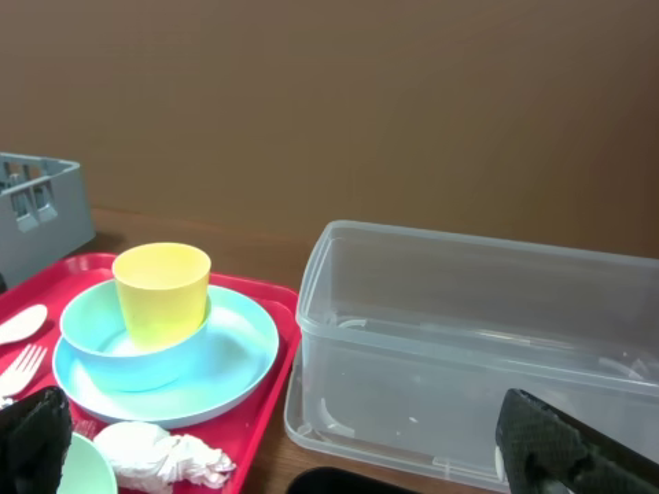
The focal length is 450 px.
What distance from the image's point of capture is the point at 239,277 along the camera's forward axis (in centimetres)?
48.5

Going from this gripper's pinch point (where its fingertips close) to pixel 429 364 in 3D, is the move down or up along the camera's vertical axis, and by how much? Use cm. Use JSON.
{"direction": "down", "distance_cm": 3.5}

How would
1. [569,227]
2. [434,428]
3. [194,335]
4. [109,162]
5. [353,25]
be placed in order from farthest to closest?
1. [109,162]
2. [569,227]
3. [353,25]
4. [194,335]
5. [434,428]

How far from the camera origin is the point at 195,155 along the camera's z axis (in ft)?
2.045

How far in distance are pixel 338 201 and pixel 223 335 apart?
28.0cm

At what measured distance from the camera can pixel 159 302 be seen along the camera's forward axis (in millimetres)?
314

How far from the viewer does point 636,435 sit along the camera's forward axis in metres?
0.279

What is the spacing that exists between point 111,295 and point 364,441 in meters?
0.243

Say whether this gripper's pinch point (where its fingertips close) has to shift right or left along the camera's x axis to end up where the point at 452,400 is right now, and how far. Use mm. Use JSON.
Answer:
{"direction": "right", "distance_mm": 86}

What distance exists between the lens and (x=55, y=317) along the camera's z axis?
412 millimetres

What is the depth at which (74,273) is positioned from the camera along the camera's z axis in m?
0.488

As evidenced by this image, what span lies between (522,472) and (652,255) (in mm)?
614

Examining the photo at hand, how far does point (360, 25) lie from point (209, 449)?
0.472 m

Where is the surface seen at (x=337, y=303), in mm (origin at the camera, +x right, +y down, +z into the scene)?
(6, 59, 465)

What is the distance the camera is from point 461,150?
22.33 inches

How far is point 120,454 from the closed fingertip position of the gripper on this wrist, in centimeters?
21.6

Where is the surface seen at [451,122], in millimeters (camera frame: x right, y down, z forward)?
(145, -150, 554)

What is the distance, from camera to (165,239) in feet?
1.981

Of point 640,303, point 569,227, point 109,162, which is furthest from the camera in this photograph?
point 109,162

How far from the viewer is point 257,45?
21.57 inches

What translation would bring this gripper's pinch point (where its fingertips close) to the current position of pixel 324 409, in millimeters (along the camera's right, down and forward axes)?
(6, 80, 222)

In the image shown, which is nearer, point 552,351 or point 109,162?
point 552,351

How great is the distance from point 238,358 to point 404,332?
0.168 meters

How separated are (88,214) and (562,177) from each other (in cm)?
60.2

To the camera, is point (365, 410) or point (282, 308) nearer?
point (365, 410)

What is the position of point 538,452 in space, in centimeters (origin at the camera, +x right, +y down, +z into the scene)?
(3.8, 3.7, 8.5)

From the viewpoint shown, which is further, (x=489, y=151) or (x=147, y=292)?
(x=489, y=151)
